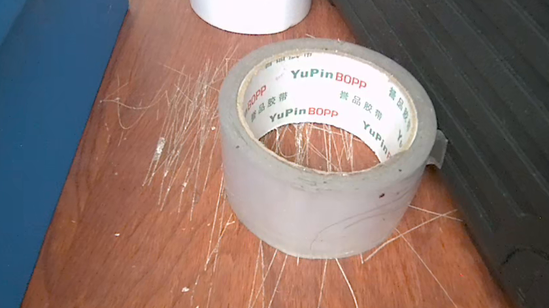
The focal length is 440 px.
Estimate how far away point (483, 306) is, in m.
0.19
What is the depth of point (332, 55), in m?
0.22
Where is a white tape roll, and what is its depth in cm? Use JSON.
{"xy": [323, 215], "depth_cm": 17.7}
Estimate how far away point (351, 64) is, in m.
0.22
